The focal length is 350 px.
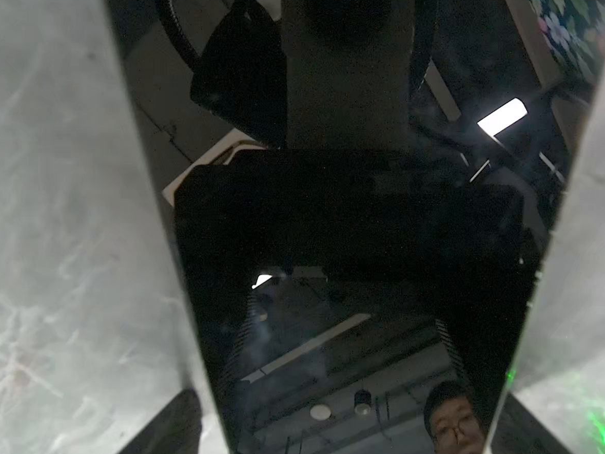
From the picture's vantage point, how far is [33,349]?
9.2cm

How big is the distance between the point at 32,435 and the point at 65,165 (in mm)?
85

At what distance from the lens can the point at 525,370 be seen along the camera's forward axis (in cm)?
8.4

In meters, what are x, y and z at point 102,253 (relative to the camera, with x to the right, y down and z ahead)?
(-0.041, 0.005, 0.077)

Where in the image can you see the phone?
[357, 311]

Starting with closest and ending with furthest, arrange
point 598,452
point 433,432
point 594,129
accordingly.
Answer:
point 594,129, point 433,432, point 598,452

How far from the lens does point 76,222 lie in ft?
0.241

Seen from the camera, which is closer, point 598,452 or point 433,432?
point 433,432

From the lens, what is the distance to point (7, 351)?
93 millimetres

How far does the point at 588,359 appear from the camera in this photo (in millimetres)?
82

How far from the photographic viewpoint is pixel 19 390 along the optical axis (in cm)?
10.0

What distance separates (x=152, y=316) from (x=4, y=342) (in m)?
0.037

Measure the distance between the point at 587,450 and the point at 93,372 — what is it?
14.2 centimetres

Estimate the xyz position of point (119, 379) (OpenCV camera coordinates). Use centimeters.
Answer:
(-4.6, 3.6, 9.6)

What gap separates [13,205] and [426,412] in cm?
9.4

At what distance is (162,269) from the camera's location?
78 millimetres

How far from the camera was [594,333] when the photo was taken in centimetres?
7.7

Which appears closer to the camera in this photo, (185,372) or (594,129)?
(594,129)
